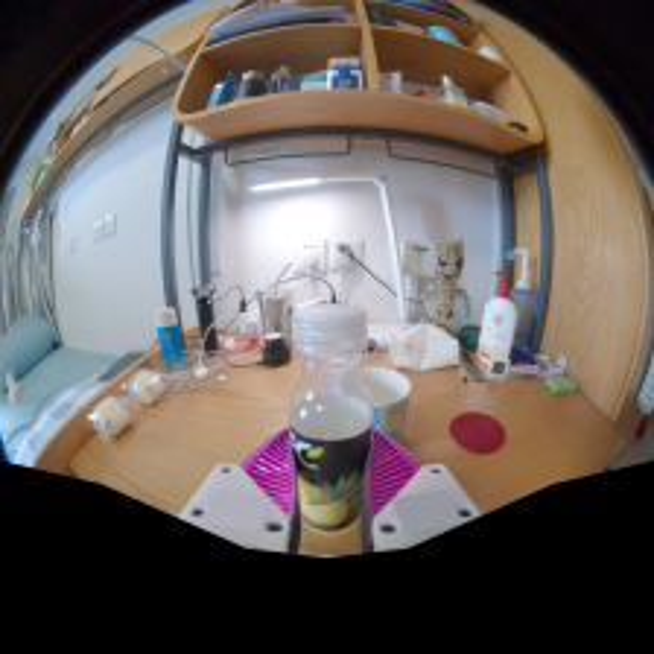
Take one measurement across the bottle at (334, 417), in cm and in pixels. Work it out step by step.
Actual size ≈ 3.7 cm
Edge pixels: (290, 417), (372, 417)
Apparent size = 372 - 290 = 82 px
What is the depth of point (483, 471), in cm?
21.0
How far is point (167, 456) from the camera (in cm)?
23.5
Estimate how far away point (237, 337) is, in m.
0.616
